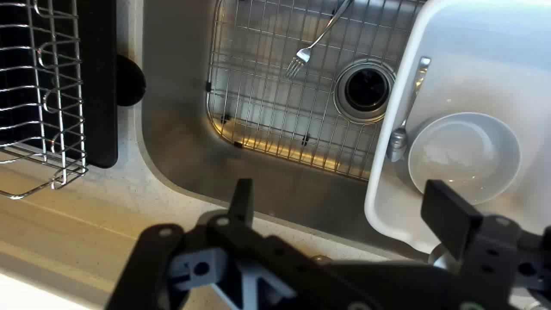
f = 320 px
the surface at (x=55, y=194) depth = 61.3 centimetres.
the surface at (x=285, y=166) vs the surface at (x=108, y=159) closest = The surface at (x=108, y=159).
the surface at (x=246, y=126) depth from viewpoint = 72.6 centimetres.
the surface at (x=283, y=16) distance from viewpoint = 62.4 centimetres.
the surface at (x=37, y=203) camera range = 61.7 centimetres.
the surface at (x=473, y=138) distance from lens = 57.2 centimetres.
